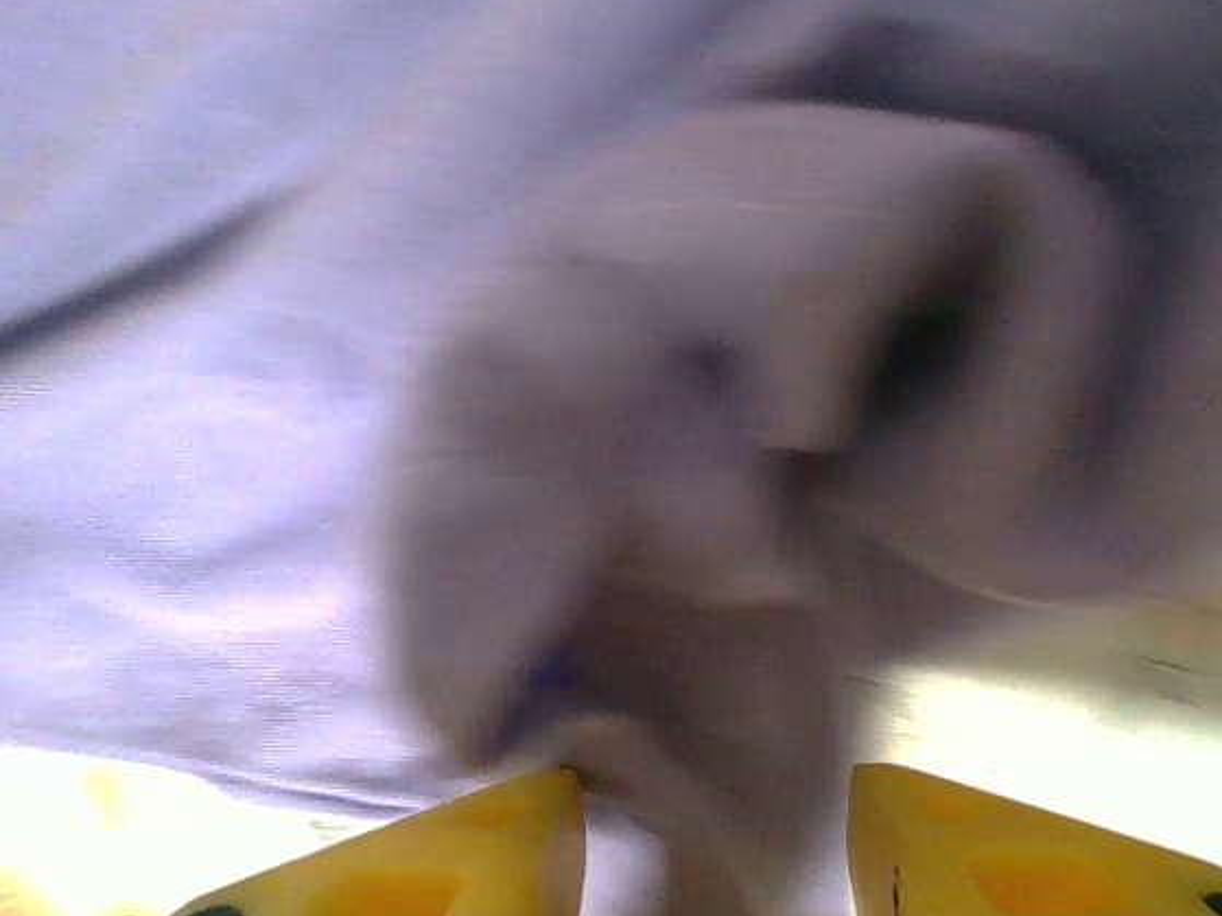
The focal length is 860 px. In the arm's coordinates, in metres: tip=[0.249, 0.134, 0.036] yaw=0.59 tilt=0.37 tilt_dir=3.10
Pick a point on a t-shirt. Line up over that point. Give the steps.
T-shirt: pixel (722, 613)
Going straight down, the gripper lands at: (756, 726)
Error right in the image ≈ -0.004 m
Error up in the image ≈ 0.015 m
Image right, in the arm's axes = (cos(yaw), sin(yaw)) = (cos(0.59), sin(0.59)) = (0.831, 0.556)
Image up, in the arm's axes = (-sin(yaw), cos(yaw)) = (-0.556, 0.831)
Move = error right × image right + error up × image up = -0.004 × (0.831, 0.556) + 0.015 × (-0.556, 0.831) = (-0.012, 0.010) m
Target = tip + move = (0.249, 0.134) + (-0.012, 0.010) = (0.237, 0.144) m
Distance to move = √((-0.012)² + 0.010²) = 0.016 m
Lined up already (within 0.02 m)? 0.016 < 0.02, so yes
